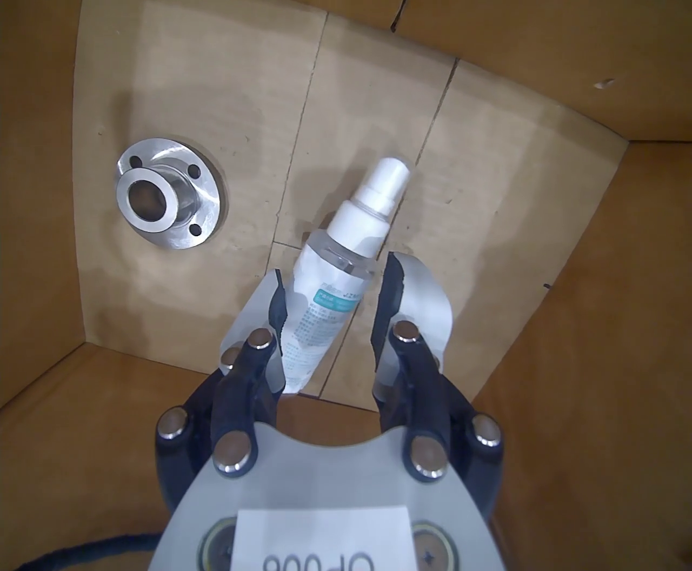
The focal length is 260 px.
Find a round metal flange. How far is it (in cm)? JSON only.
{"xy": [169, 195], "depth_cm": 11.8}
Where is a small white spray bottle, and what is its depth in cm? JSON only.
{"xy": [335, 266], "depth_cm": 10.3}
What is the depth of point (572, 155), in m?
0.126
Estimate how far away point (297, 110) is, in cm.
12.4
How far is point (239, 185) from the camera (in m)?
0.138
